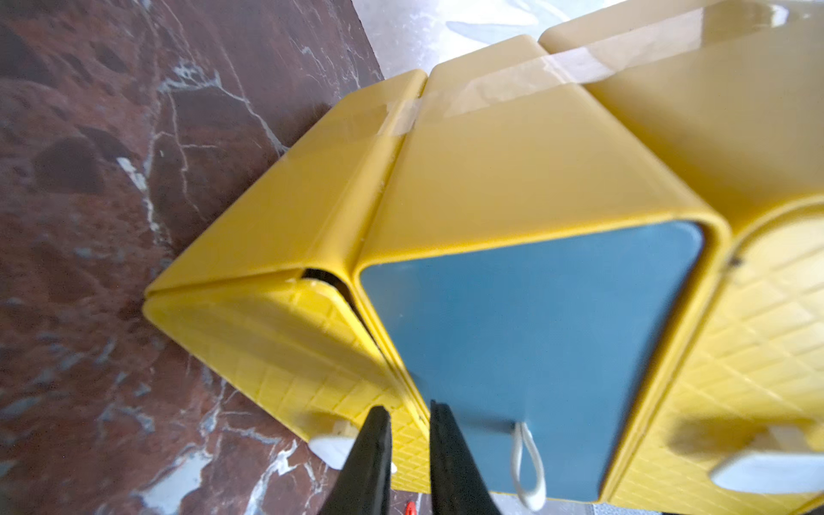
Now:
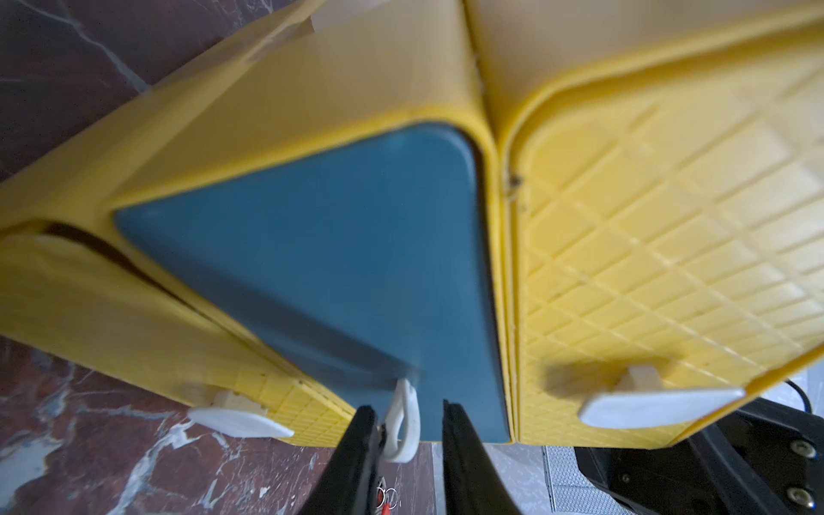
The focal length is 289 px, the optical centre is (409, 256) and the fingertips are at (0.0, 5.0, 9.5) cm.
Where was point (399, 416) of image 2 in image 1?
[519, 458]
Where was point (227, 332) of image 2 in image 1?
[388, 365]
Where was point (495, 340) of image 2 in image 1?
[635, 392]
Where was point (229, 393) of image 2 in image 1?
[347, 423]
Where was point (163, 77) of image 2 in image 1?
[296, 141]
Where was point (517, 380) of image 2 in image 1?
[644, 431]
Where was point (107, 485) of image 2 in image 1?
[235, 504]
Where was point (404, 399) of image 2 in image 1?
[525, 444]
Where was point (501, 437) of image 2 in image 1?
[588, 495]
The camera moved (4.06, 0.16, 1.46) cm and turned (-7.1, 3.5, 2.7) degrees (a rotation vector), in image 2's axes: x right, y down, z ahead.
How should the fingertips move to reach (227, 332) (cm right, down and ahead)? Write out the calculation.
Same point in image 1: (388, 365)
Lens distortion: small
With the camera's turn undone = (388, 365) rotated by (7.1, -3.5, -2.7) degrees = (375, 327)
Parallax in x = 375 - 227 = 148 px
Pixels from centre = 375 - 409 = -34 px
Depth = (focal length × move right - pixels from centre × move ahead) / parallax = (289 × 4.06 - (-34) × 1.46) / 148 = (1173.34 - (-49.64)) / 148 = 1222.98 / 148 = 8.3 cm
Right of the camera ≈ -5.2 cm
Down from the camera ≈ 2.0 cm
Offset = (right, down, depth) - fingertips = (-5.2, 2.0, 8.3) - (0.0, 5.0, 9.5) = (-5.2, -3.0, -1.2) cm
Between the fingers? no
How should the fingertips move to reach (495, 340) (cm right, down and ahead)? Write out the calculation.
Same point in image 1: (635, 392)
Lens distortion: small
With the camera's turn undone = (635, 392) rotated by (7.1, -3.5, -2.7) degrees = (603, 336)
Parallax in x = 603 - 495 = 108 px
Pixels from centre = 603 - 409 = 194 px
Depth = (focal length × move right - pixels from centre × move ahead) / parallax = (289 × 4.06 - 194 × 1.46) / 108 = (1173.34 - 283.24) / 108 = 890.1 / 108 = 8.2 cm
Right of the camera = (x - centre x) × depth / focal length = (495 - 409) × 8.2 / 289 = 2.4 cm
Down from the camera = (y - centre y) × depth / focal length = (340 - 256) × 8.2 / 289 = 2.4 cm
Offset = (right, down, depth) - fingertips = (2.4, 2.4, 8.2) - (0.0, 5.0, 9.5) = (2.4, -2.6, -1.3) cm
Between the fingers? no
